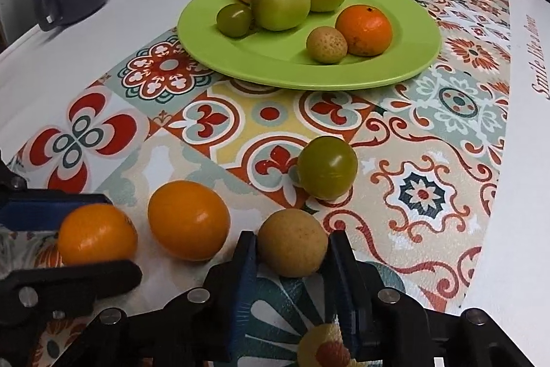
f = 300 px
Considering only the vertical axis of the image, is the plate at pixel <265, 57> down or up from the orange at pixel <189, 219>?
up
Toward the green fruit at pixel <327, 165>: does the plate at pixel <265, 57> go closer to the camera or farther from the camera?
closer
From the camera's view, to reach the green fruit at pixel <327, 165>, which way must the orange at pixel <189, 219> travel horizontally?
right
In the image, is the plate at pixel <265, 57> up or down from the green fruit at pixel <327, 165>?
up
Quick one: the green fruit at pixel <327, 165> narrower than 1 cm? Yes or no?
No
Imagine the robot picked up the plate at pixel <265, 57> and placed it at the orange at pixel <189, 219>. Would it have moved the object closer to the camera or farther from the camera?
closer
